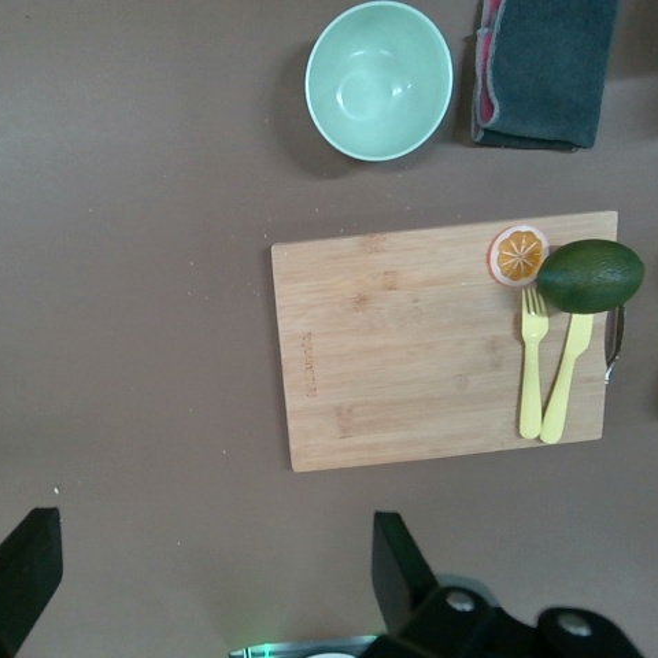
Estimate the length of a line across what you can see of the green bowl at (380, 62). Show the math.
True size ≈ 11.8 cm
Edges: (306, 81), (451, 81)
Size in the image = 451 − 306 = 145 px
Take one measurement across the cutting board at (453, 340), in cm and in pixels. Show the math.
True size ≈ 23.8 cm
Edges: (442, 228), (465, 454)
Size in the image = √((465 − 442)² + (454 − 228)²) = 227 px
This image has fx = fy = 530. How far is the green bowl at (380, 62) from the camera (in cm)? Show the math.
Distance from the camera = focal length × true size ÷ size in the image = 530 × 11.8 ÷ 145 = 43.1 cm
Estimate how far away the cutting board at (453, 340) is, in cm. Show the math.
Distance from the camera = focal length × true size ÷ size in the image = 530 × 23.8 ÷ 227 = 55.6 cm
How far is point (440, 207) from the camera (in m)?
0.504
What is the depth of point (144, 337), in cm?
53.1
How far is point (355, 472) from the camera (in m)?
0.571
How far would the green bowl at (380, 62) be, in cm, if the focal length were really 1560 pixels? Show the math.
Distance from the camera = focal length × true size ÷ size in the image = 1560 × 11.8 ÷ 145 = 127.0 cm
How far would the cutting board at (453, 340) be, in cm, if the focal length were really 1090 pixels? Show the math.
Distance from the camera = focal length × true size ÷ size in the image = 1090 × 23.8 ÷ 227 = 114.3 cm
